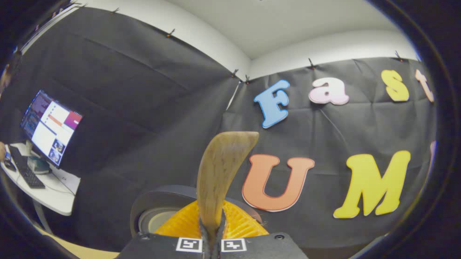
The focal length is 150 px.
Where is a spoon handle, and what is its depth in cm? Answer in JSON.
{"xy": [220, 175], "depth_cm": 9.3}
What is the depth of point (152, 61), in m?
1.12
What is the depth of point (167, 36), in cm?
110.3
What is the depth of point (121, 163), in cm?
89.8
